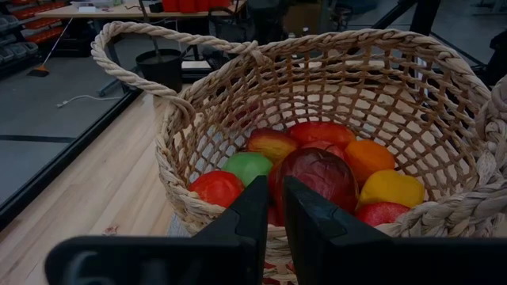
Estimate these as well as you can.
In the pointing direction, the distance still to close between the jaws and the basket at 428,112 is 18 cm.
The fingertips will meet the large red apple at 379,213 after a gripper-frame move of 10 cm to the right, 8 cm down and 10 cm forward.
To bring the tool in line with the basket, nudge it right.
